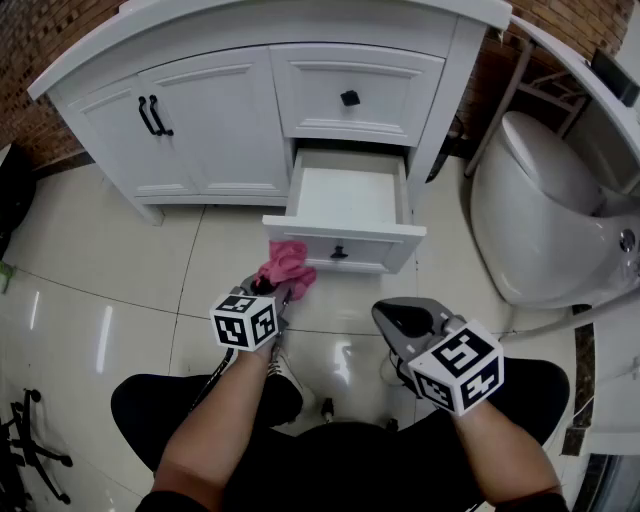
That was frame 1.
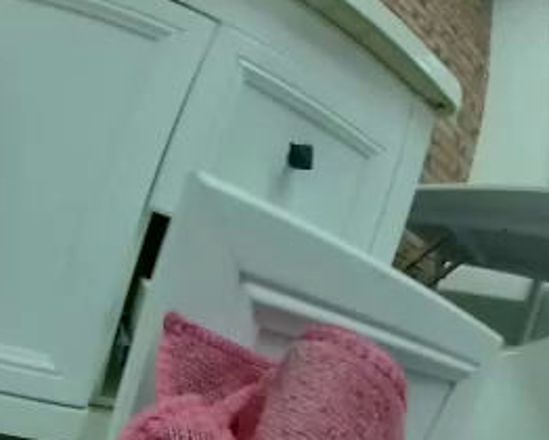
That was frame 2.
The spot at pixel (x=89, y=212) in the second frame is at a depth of 28cm.
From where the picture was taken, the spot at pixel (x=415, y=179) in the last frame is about 49cm away.
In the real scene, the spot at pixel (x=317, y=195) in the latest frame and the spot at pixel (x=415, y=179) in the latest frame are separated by 18cm, point to point.
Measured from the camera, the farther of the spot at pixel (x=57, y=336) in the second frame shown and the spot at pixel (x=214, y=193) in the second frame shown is the spot at pixel (x=57, y=336) in the second frame shown.
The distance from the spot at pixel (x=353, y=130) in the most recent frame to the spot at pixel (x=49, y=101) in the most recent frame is 35cm.
